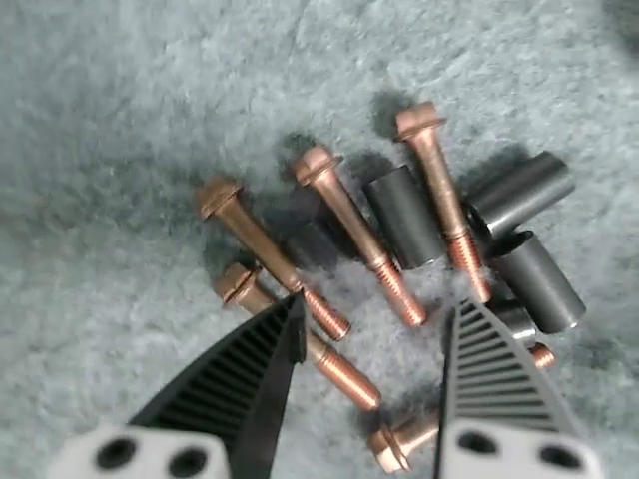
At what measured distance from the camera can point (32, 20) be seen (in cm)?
16.6

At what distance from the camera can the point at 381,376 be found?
0.170 meters

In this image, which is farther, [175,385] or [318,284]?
[318,284]

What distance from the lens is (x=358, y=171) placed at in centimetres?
16.7

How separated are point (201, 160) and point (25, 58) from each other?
75 millimetres

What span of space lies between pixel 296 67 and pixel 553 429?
0.139 m

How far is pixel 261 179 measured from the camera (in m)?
0.167

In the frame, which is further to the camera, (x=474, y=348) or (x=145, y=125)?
(x=145, y=125)

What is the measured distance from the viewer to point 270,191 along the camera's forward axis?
167mm

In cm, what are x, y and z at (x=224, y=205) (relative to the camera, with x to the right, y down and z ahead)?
(-3.3, -1.2, 15.6)

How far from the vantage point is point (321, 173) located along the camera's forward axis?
15.4 centimetres

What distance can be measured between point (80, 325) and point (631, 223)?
0.685 feet

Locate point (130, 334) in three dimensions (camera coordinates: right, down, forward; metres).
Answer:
(-0.071, 0.035, 0.169)

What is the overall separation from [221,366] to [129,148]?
10.2 centimetres

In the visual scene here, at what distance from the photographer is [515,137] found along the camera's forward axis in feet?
0.547

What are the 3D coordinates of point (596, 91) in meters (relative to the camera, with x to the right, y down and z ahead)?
(0.102, -0.055, 0.166)

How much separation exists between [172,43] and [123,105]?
0.095 ft

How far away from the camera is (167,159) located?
0.166m

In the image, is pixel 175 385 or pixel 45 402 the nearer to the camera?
pixel 175 385

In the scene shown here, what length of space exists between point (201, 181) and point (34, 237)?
0.066 m

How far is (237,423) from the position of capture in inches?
3.43
